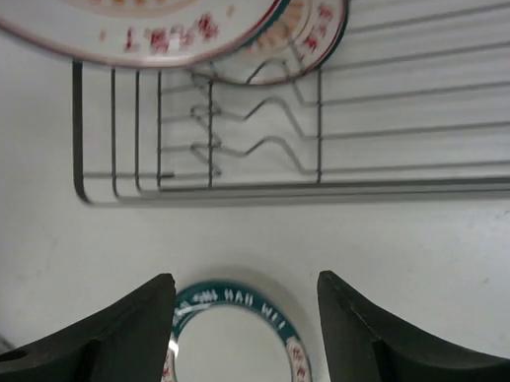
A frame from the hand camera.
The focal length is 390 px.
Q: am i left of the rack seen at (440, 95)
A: Yep
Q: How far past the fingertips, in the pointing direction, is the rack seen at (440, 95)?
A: 21 centimeters
